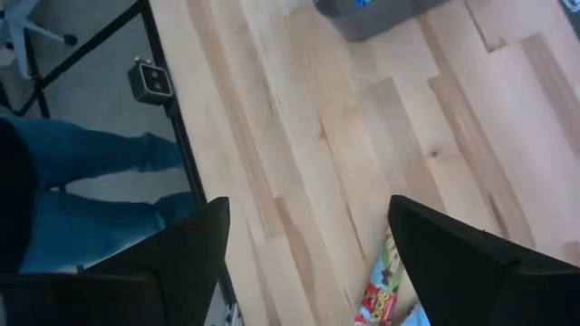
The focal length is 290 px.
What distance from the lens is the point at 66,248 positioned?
629 mm

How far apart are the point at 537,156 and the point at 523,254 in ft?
0.858

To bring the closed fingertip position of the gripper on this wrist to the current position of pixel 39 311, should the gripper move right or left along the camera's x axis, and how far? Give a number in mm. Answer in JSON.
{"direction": "left", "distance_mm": 39}

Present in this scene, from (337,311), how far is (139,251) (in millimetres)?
316

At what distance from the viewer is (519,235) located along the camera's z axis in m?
0.266

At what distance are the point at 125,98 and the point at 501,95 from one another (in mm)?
1779

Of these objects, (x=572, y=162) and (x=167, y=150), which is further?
(x=167, y=150)

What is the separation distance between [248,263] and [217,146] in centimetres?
15.7

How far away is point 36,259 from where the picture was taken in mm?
581

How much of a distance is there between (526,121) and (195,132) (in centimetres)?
37.6

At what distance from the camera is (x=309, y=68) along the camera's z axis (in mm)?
347

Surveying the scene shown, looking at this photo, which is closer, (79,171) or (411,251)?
(411,251)

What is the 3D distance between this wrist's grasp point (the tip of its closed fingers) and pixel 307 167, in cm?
23.8

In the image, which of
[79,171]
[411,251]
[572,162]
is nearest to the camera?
[411,251]

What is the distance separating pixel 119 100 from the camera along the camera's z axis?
1.657 metres

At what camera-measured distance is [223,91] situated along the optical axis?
394 mm

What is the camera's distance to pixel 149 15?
17.57 inches

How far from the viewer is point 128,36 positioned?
1.635 m

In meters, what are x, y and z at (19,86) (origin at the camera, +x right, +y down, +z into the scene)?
(-1.853, -0.512, 2.020)

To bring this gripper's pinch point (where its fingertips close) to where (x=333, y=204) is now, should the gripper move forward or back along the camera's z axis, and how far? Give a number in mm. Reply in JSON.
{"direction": "forward", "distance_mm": 225}

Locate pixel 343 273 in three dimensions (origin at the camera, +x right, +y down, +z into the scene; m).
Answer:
(0.062, 0.126, 0.328)

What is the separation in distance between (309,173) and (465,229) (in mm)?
268

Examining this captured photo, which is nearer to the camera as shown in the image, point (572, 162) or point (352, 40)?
point (572, 162)

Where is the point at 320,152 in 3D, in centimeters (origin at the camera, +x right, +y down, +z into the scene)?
(3.7, -0.9, 34.1)

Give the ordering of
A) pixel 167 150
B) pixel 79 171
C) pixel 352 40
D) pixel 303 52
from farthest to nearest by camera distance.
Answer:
pixel 167 150
pixel 79 171
pixel 303 52
pixel 352 40

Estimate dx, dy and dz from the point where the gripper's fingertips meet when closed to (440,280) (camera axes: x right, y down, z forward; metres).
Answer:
(0.031, 0.014, -0.030)

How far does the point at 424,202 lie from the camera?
0.977 feet
